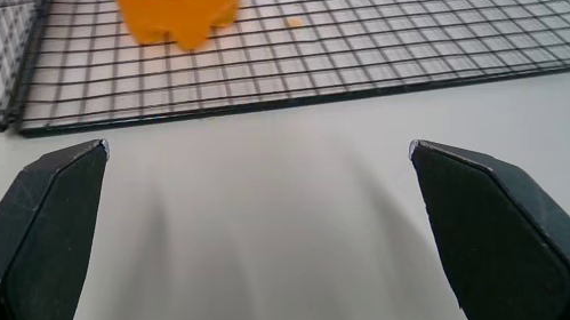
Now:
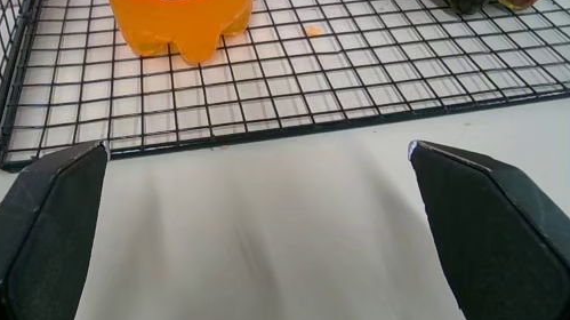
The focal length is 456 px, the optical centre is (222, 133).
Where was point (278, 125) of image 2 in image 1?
[259, 99]
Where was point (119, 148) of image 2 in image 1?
[120, 117]
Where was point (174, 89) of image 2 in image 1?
[169, 71]
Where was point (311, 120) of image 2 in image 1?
[288, 96]
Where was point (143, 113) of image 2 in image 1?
[142, 90]
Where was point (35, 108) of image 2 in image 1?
[47, 86]
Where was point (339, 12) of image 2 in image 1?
[319, 7]
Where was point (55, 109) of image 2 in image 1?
[64, 87]
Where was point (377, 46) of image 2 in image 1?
[350, 35]
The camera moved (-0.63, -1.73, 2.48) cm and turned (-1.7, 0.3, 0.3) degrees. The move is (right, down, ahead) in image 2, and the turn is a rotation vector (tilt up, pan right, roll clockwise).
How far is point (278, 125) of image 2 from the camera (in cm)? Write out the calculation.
Same point in image 1: (259, 99)
Lens distortion: small
Corrected for the turn = (259, 99) rotated by (1.7, -0.3, -0.3) degrees = (256, 85)
Shift in y = 85 - 125 = -40 px
Pixels from centre = 85 - 133 = -48 px
Depth = (focal length × move down - pixels from centre × move ahead) / shift = (456 × (-1.73) - (-48) × 2.48) / (-40) = (-788.88 - (-119.04)) / (-40) = -669.84 / (-40) = 16.7 cm
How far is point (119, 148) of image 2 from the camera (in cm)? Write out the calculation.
Same point in image 1: (120, 117)
Lens distortion: small
Corrected for the turn = (120, 117) rotated by (1.7, -0.3, -0.3) degrees = (117, 104)
Shift in y = 104 - 148 = -44 px
Pixels from centre = 104 - 133 = -29 px
Depth = (focal length × move down - pixels from centre × move ahead) / shift = (456 × (-1.73) - (-29) × 2.48) / (-44) = (-788.88 - (-71.92)) / (-44) = -716.96 / (-44) = 16.3 cm
